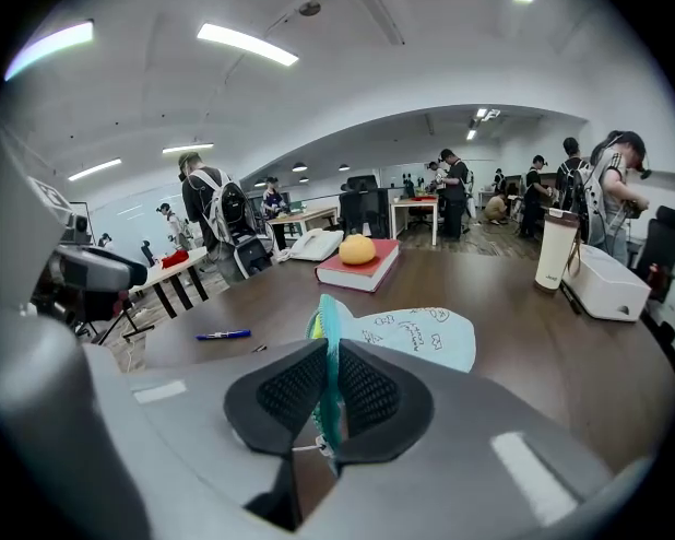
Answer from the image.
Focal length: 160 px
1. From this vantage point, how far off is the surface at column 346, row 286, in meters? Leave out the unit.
0.424
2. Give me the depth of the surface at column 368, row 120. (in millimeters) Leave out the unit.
2119
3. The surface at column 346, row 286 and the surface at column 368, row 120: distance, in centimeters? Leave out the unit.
308.2
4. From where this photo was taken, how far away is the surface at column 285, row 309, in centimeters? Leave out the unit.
37.3
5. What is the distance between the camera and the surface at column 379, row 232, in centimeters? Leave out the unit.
199.4
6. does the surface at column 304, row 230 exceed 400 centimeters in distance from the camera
nope
